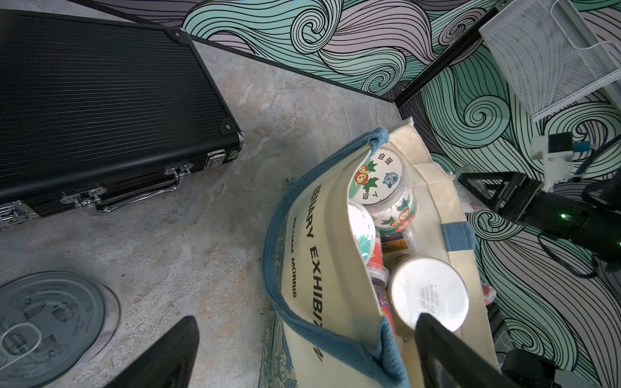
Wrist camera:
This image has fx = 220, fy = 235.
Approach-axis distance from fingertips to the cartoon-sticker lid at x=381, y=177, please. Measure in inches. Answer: 7.2 inches
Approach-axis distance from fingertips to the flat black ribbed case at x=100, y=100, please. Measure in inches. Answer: 8.1 inches
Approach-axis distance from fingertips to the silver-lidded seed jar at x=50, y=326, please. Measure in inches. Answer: 1.6 inches
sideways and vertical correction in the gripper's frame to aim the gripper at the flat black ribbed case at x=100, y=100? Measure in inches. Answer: left by 9.3 inches, up by 2.7 inches
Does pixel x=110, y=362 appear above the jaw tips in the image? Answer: nope
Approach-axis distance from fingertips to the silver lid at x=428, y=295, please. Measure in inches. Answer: 4.8 inches
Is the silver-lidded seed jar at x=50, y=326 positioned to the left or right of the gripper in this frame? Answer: left
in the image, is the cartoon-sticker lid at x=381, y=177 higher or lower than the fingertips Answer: higher
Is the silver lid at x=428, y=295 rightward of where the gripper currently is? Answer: yep
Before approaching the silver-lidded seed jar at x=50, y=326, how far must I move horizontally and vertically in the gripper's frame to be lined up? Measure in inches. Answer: left by 7.4 inches, down by 2.4 inches
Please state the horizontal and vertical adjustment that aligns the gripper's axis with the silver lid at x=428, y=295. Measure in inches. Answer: right by 5.8 inches, down by 5.0 inches
